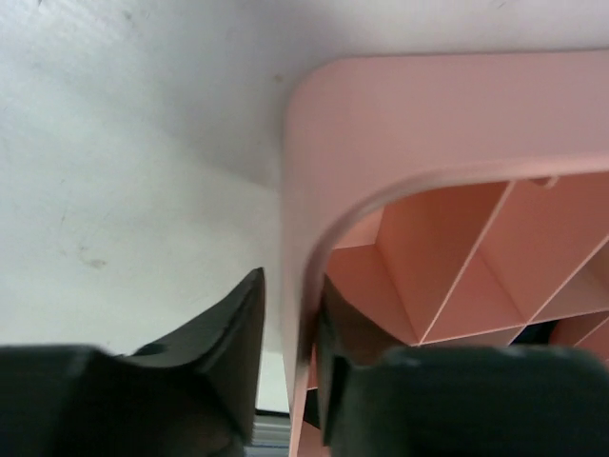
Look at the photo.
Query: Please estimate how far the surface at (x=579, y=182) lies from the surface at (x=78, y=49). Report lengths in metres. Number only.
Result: 0.190
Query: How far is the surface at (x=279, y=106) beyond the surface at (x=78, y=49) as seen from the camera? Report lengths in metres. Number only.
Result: 0.028
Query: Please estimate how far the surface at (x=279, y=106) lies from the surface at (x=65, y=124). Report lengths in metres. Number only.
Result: 0.080
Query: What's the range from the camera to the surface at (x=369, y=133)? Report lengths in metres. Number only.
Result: 0.095
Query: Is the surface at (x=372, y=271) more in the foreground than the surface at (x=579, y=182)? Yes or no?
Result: No.
